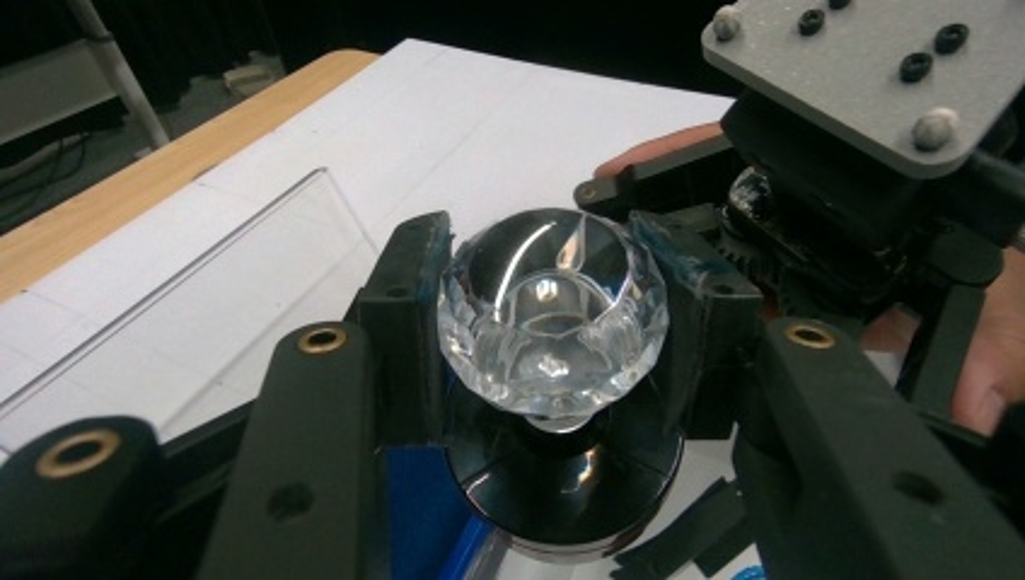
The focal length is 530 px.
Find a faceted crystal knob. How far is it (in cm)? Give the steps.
Pixel: (552, 317)
Edges: (491, 227), (614, 400)
Size in pixels = sqrt((614 - 491)^2 + (400 - 227)^2) = 212 px
True size ≈ 4.0 cm
Depth = focal length * true size / size in pixels = 530 * 4.0 / 212 = 10.0 cm
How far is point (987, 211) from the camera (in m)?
0.103
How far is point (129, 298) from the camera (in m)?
0.293
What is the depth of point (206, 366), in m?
0.184
